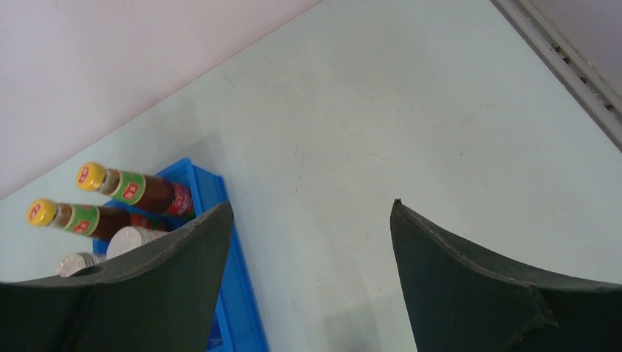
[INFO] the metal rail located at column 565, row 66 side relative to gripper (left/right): right
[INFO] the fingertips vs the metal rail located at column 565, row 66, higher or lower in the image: lower
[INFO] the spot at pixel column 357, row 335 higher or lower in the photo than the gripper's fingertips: lower
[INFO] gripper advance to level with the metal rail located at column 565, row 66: 28 centimetres
